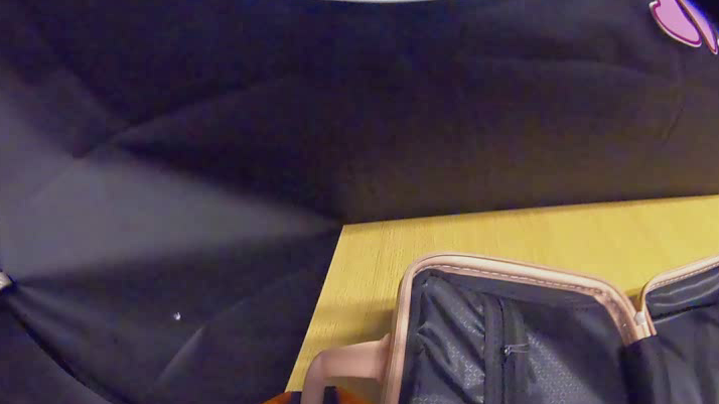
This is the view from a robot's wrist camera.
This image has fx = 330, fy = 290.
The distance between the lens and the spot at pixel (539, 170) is 350 mm.
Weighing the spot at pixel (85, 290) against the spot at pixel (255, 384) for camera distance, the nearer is the spot at pixel (85, 290).
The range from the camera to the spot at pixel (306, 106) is 299 mm.
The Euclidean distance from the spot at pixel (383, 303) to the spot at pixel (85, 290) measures 398 mm.
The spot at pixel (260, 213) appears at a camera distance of 416 mm.
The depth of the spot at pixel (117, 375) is 317 mm.
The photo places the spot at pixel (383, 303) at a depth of 369 mm.
